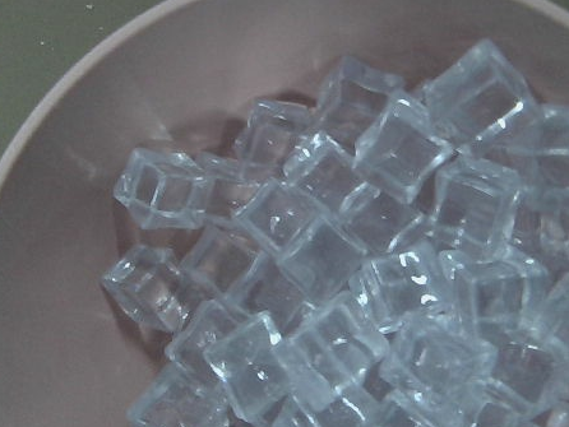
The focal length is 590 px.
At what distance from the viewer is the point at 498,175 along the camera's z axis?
177mm

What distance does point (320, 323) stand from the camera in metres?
0.177

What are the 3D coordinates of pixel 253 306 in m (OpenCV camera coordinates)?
(-0.010, 0.029, 0.187)

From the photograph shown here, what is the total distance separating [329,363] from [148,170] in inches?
3.20

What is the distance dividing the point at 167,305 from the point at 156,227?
0.026 metres

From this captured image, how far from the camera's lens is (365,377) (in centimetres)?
17.6

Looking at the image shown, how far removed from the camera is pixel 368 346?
17.6 cm

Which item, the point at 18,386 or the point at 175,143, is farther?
the point at 175,143

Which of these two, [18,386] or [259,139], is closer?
[18,386]

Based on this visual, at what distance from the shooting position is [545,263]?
0.590 ft

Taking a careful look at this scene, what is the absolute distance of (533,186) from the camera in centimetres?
17.6

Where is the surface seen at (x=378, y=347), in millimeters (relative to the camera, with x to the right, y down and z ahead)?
(27, 39, 175)

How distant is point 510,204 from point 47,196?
5.34 inches

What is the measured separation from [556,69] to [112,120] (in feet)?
0.411

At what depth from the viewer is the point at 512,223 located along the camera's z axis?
18.0 centimetres

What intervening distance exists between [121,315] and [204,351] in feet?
0.127

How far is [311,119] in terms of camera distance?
0.194m

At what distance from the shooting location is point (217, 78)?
7.40 inches

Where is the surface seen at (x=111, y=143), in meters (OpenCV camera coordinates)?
(-0.052, -0.021, 0.178)

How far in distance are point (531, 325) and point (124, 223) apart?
0.419ft

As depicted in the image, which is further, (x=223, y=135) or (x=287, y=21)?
(x=223, y=135)
